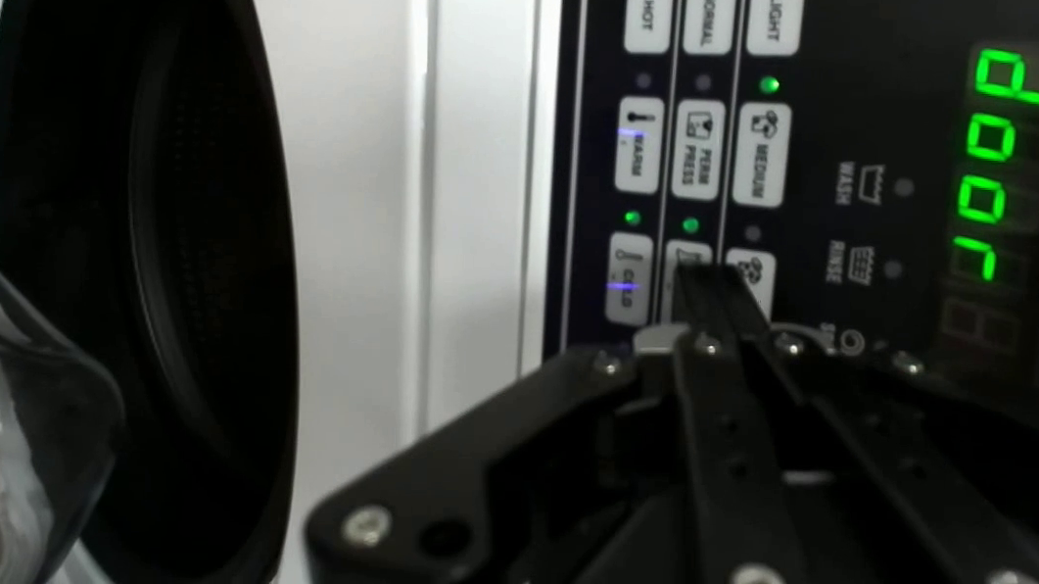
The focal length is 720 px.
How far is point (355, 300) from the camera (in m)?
0.26
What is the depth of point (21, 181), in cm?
51.9
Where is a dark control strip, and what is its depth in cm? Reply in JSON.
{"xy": [852, 55], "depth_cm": 16.6}
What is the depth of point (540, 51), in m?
0.21
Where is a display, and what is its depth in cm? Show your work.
Position in the image: (990, 138)
Edge pixels: (990, 351), (1029, 44)
Size in pixels = √((1029 - 990)² + (351 - 44)²) = 309 px
Real size ≈ 6.5 cm
Depth = focal length · real size / size in pixels = 720 · 6.5 / 309 = 15.1 cm
